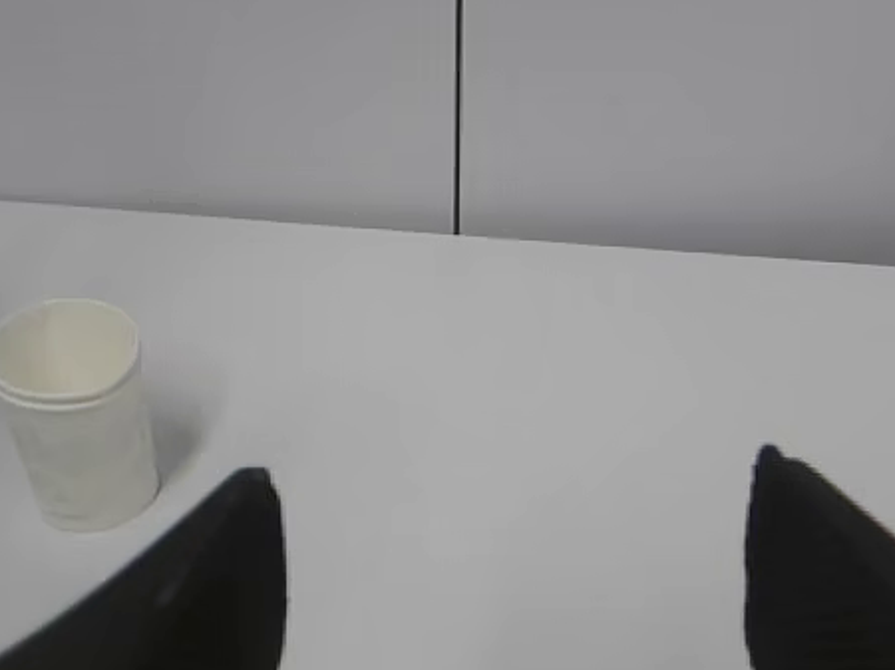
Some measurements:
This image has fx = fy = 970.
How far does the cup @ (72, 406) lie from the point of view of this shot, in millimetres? 413 millimetres
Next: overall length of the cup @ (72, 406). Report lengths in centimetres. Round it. 11 centimetres
